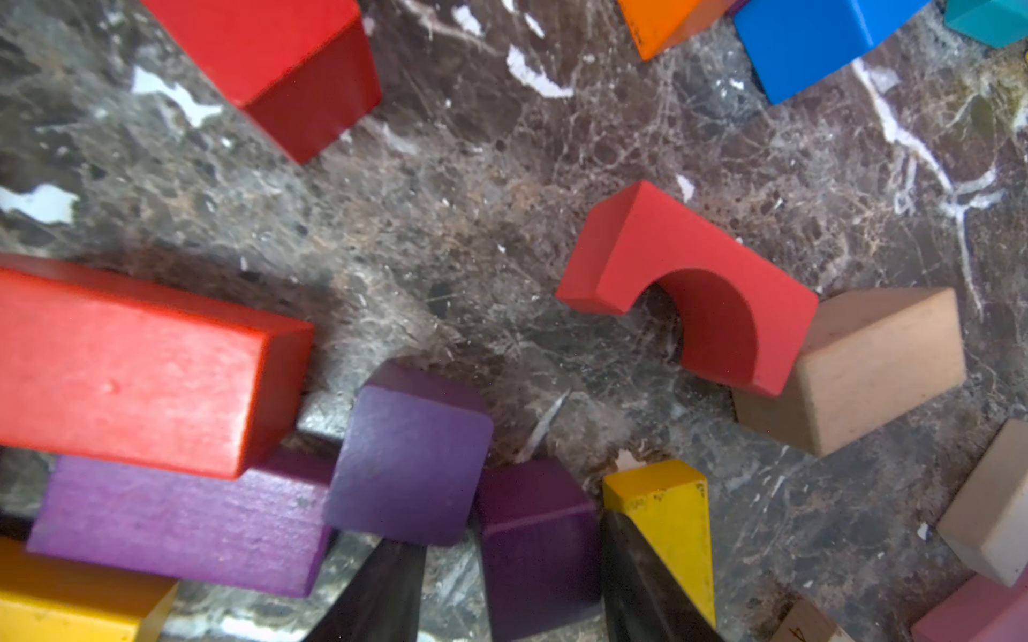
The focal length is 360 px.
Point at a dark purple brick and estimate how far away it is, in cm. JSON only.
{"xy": [537, 556], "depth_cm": 8.6}
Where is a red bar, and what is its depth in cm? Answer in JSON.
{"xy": [128, 366], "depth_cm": 6.7}
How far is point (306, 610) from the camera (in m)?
0.104
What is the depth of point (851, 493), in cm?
14.5
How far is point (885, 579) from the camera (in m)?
0.152
